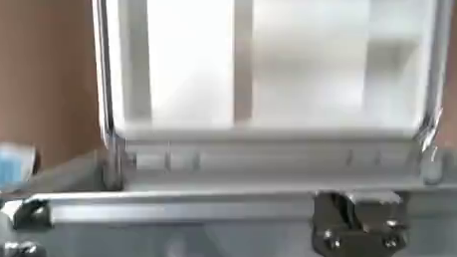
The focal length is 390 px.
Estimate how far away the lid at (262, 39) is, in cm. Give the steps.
Physical size: about 22.4 cm
Endpoints: (99, 39), (437, 39)
Apparent size = 437 - 99 = 338 px
Depth = focal length * physical size / apparent size = 390 * 22.4 / 338 = 25.8 cm
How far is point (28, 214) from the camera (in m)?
0.126
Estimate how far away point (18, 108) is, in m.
0.380
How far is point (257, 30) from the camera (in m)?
0.254
